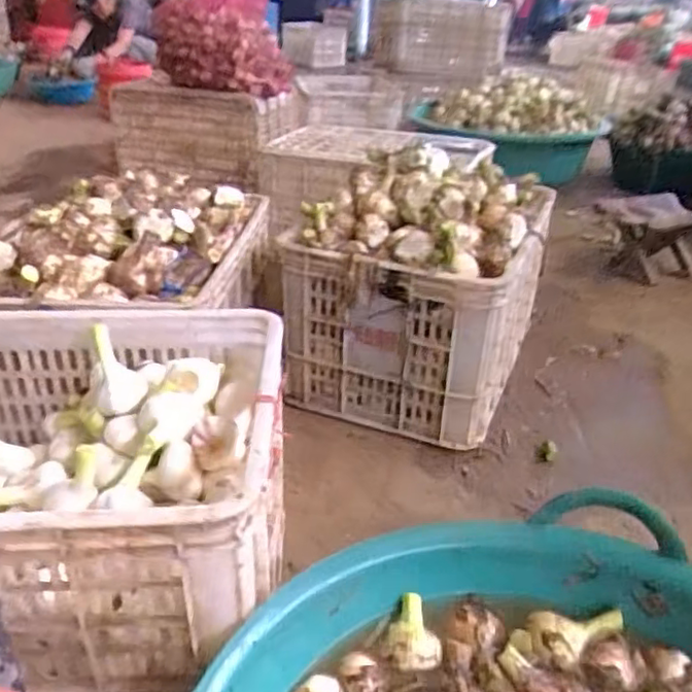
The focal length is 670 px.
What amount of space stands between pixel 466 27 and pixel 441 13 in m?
0.120

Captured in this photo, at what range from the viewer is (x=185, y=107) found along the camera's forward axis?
7.218ft

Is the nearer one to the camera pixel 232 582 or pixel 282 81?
pixel 232 582

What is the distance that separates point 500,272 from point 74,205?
25.83 inches

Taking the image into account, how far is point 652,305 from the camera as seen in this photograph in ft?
5.004

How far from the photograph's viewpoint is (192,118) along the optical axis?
2.211m

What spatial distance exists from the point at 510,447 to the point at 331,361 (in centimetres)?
31.0

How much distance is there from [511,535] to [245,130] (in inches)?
67.89

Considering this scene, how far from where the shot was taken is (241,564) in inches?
20.04

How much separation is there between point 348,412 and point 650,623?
59.0 cm

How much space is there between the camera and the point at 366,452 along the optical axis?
103.6cm

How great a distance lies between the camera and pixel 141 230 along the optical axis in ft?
3.084

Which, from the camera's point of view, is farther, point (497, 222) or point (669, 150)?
point (669, 150)

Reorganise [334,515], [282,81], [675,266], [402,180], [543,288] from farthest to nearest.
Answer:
[282,81] → [675,266] → [543,288] → [402,180] → [334,515]

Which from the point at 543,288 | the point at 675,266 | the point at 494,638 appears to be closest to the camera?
the point at 494,638

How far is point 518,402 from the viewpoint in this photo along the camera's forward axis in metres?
1.151

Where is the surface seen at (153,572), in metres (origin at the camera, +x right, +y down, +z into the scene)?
(-0.143, 0.169, 0.497)

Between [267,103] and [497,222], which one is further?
[267,103]

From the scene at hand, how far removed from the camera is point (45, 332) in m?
0.764

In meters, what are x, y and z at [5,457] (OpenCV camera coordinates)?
(-0.367, 0.120, 0.718)

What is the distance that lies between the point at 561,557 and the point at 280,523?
335mm

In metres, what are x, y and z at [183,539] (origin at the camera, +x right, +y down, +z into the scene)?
(-0.117, 0.139, 0.480)

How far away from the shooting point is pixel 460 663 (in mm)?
557
